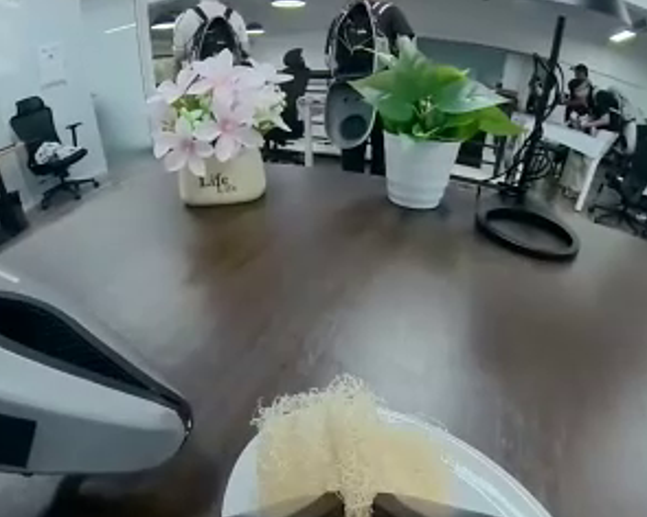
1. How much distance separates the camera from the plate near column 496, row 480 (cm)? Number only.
11.0
